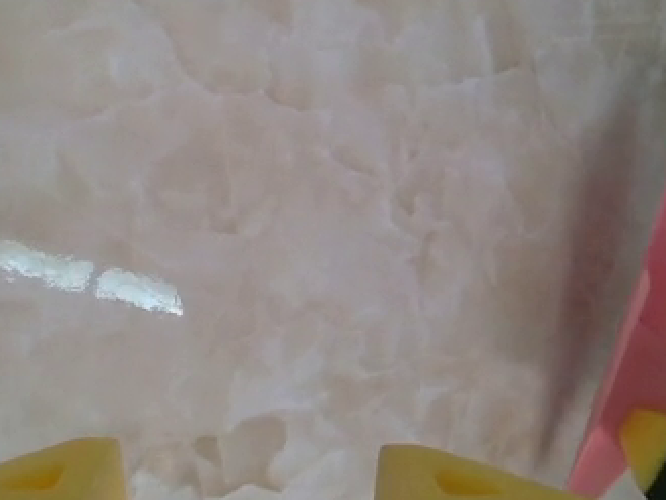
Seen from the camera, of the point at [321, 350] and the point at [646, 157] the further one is the point at [646, 157].
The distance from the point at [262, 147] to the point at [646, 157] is 27.3 cm.
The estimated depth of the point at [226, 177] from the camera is 24.1 cm.
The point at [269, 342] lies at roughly 26.6 cm from the camera.
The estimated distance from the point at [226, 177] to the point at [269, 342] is 5.9 cm.
